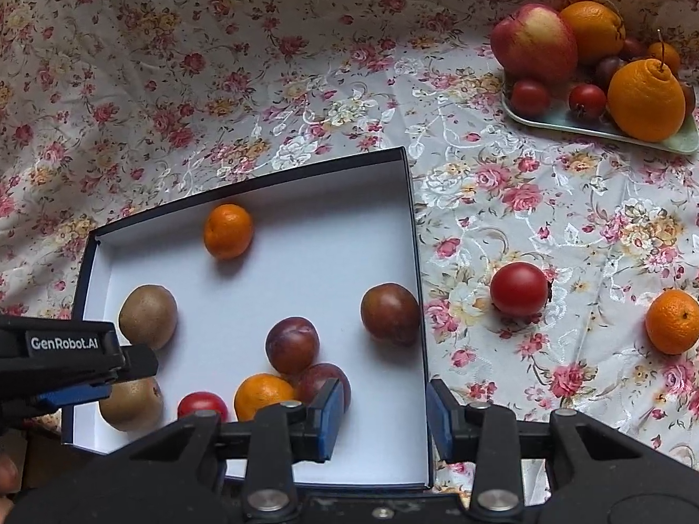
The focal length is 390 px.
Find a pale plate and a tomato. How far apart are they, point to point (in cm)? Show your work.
Pale plate: pixel (600, 128), depth: about 27.1 cm
Tomato: pixel (520, 289), depth: about 21.9 cm
Offset in the image plane: about 16.8 cm
Depth offset = 27.1 - 21.9 = 5.2 cm
Straight-line distance = sqrt(offset in the image plane^2 + depth offset^2) = sqrt(16.8^2 + 5.2^2) = 17.6 cm
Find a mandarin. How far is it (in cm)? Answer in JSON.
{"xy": [674, 322], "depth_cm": 18.6}
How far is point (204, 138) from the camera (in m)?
0.38
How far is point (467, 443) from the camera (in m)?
0.09
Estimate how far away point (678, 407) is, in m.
0.19
